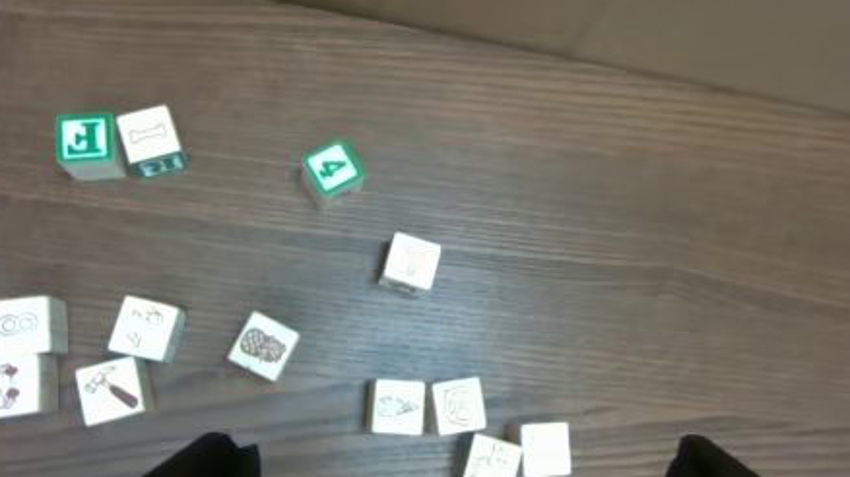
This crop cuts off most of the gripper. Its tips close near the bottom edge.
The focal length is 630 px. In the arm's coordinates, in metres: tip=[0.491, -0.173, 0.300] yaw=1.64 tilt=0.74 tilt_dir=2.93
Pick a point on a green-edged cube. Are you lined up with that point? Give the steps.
Green-edged cube: at (88, 158)
Where the gripper would land, going straight down: (318, 424)
Offset right in the image: about -0.140 m
Offset up in the image: about 0.148 m
Image right, in the arm's axes = (cos(yaw), sin(yaw)) = (cos(1.64), sin(1.64)) = (-0.069, 0.998)
Image up, in the arm's axes = (-sin(yaw), cos(yaw)) = (-0.998, -0.069)
Move = offset right * image right + offset up * image up = -0.140 * (-0.069, 0.998) + 0.148 * (-0.998, -0.069) = (-0.138, -0.150) m
Goal = tip + move = (0.491, -0.173) + (-0.138, -0.150) = (0.353, -0.323) m
Length of the move = sqrt((-0.138)^2 + (-0.150)^2) = 0.204 m
Lined up (within 0.02 m)? 0.204 >= 0.02, so no
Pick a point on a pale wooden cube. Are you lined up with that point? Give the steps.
Pale wooden cube: at (115, 384)
Where the gripper would land, going straight down: (318, 424)
Offset right in the image: about -0.111 m
Offset up in the image: about 0.021 m
Image right, in the arm's axes = (cos(yaw), sin(yaw)) = (cos(1.64), sin(1.64)) = (-0.069, 0.998)
Image up, in the arm's axes = (-sin(yaw), cos(yaw)) = (-0.998, -0.069)
Move = offset right * image right + offset up * image up = -0.111 * (-0.069, 0.998) + 0.021 * (-0.998, -0.069) = (-0.013, -0.112) m
Goal = tip + move = (0.491, -0.173) + (-0.013, -0.112) = (0.478, -0.285) m
Length of the move = sqrt((-0.013)^2 + (-0.112)^2) = 0.113 m
Lined up (within 0.02 m)? 0.113 >= 0.02, so no
